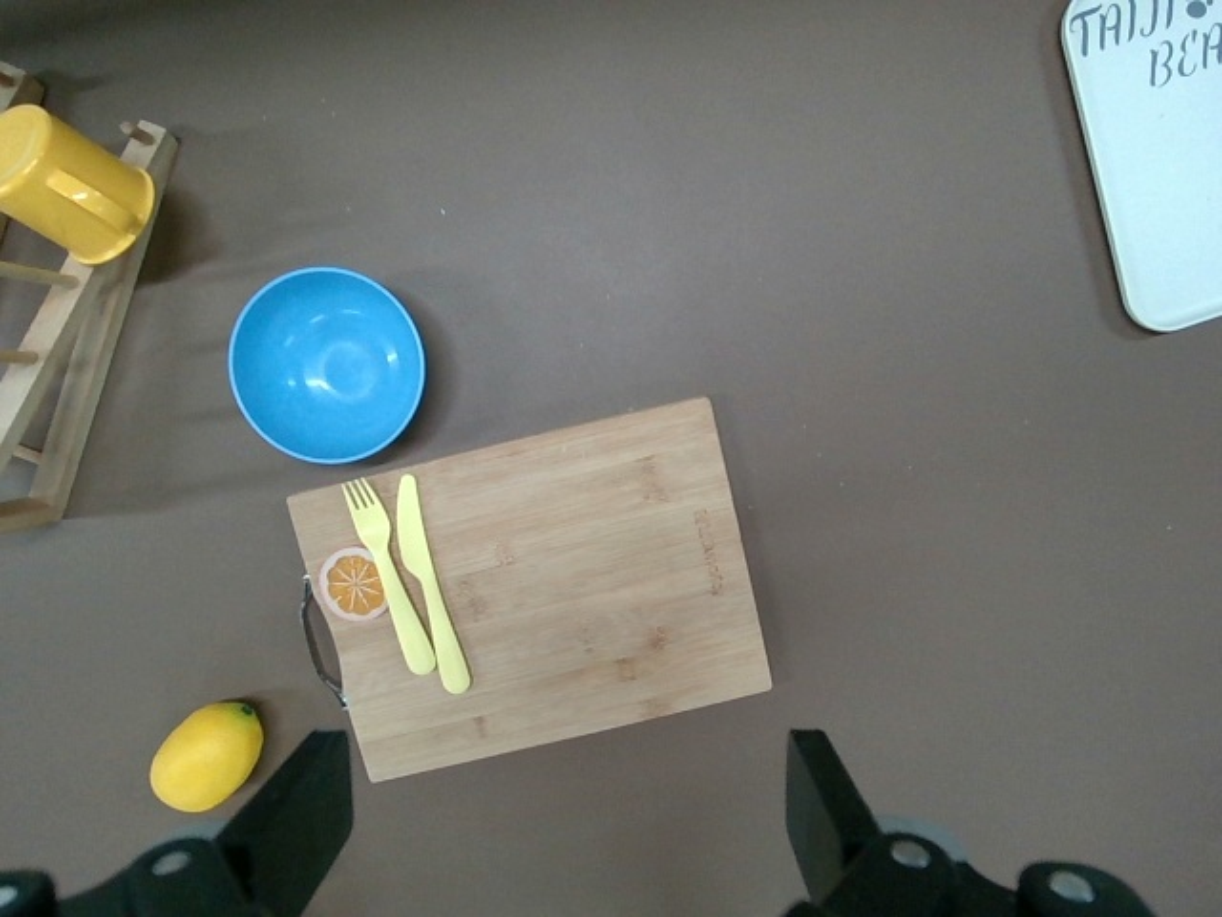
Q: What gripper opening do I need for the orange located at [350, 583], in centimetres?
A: 4.8 centimetres
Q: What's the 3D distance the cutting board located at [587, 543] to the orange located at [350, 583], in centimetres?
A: 18.2 centimetres
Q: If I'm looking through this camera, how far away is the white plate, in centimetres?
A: 55.2 centimetres
